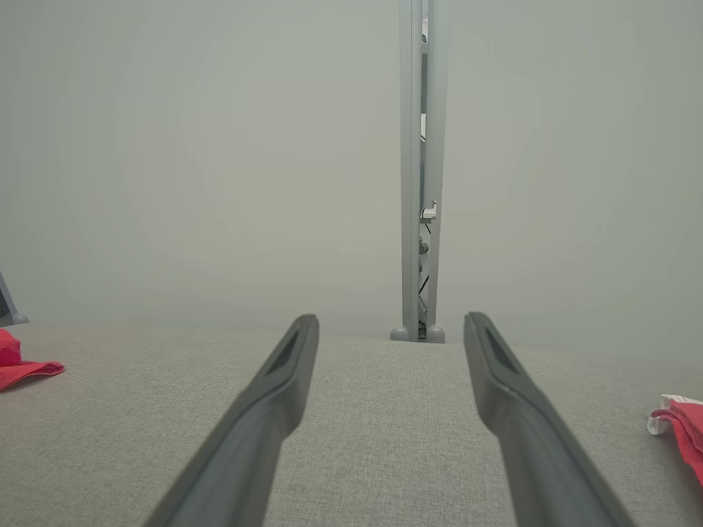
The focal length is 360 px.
**What's the distance to the surface at (243, 132) from the camera position?**
About 27.5 inches from the camera.

**What's the depth of the surface at (92, 184) in this frame?**
I'd say 31.6 inches.

**From the camera's viewpoint, is the surface at (625, 132) closer in than the surface at (576, 255)?**
yes

**Could you estimate how far the surface at (289, 40) is from the camera?**
Depth: 24.7 inches.

**Given the surface at (37, 222) and the surface at (380, 121), return the one closer to the camera.**
The surface at (380, 121) is closer to the camera.

**The surface at (380, 121) to the surface at (625, 132), how far?**
Just about 15.9 inches.

**Please determine how far apart the surface at (37, 222) and the surface at (92, 184) are.**
Best guess: 7.6 inches.

